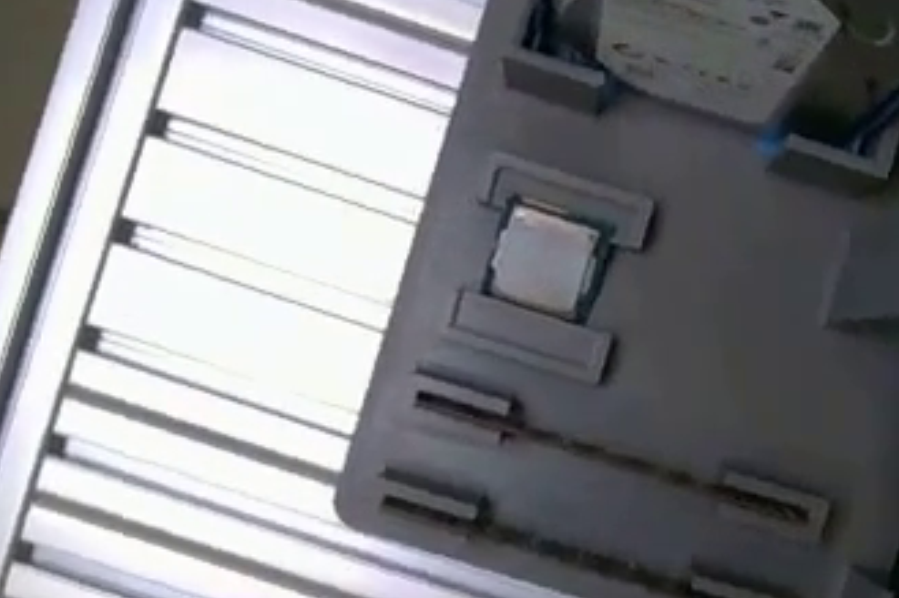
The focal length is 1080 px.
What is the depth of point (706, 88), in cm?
33.5
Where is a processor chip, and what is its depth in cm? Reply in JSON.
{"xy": [545, 266], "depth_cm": 36.0}
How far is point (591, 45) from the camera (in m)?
0.327
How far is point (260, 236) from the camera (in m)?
0.374
